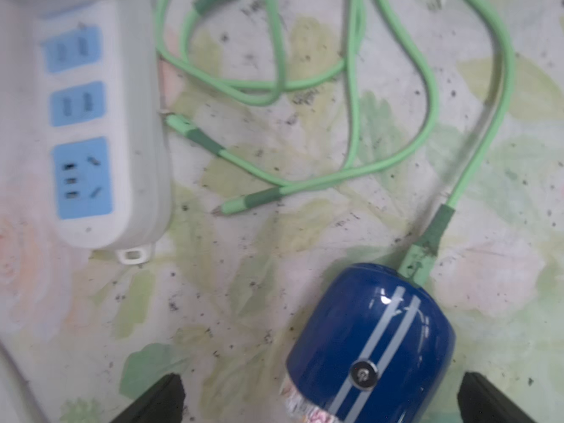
delta to the power strip located at <100, 128> (gripper frame) = left 10.2 cm, up 6.7 cm, forward 7.4 cm
